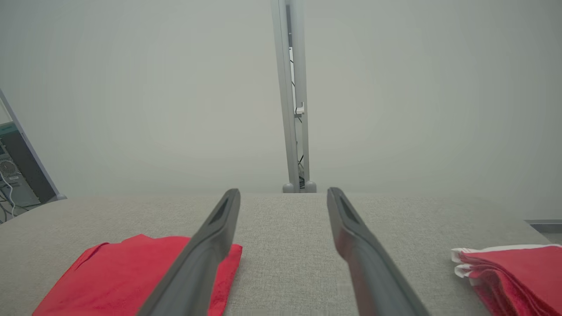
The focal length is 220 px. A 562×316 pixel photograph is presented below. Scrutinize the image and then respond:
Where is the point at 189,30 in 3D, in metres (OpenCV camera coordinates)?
(-0.256, -0.403, 0.594)

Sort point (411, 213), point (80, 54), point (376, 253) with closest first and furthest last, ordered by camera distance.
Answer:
point (376, 253)
point (411, 213)
point (80, 54)

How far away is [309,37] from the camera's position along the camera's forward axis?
22.42 inches

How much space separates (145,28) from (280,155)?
0.534 metres

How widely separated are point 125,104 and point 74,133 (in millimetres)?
259

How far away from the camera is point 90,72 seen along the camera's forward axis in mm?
667

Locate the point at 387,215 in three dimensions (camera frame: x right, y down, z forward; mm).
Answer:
(171, 66, 347)

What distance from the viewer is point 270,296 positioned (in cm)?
23.6

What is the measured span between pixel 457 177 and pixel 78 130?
128.7 cm

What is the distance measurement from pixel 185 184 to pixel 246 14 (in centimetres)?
57.9

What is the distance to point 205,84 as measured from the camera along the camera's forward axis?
64.8 cm

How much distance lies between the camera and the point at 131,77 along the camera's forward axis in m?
0.662

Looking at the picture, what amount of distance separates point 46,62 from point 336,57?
3.025 ft

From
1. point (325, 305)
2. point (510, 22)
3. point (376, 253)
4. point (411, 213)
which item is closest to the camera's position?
point (376, 253)

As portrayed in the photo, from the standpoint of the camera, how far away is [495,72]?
529mm

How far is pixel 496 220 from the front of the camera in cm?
31.2

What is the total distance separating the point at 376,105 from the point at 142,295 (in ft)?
2.140

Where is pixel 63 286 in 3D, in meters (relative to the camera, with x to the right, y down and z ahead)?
(-0.228, 0.118, 0.214)

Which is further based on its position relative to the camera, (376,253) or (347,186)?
(347,186)

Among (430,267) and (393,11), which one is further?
(393,11)

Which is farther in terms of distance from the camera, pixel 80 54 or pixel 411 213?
pixel 80 54

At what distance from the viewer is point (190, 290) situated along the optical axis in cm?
6.2

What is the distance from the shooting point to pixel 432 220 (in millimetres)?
329
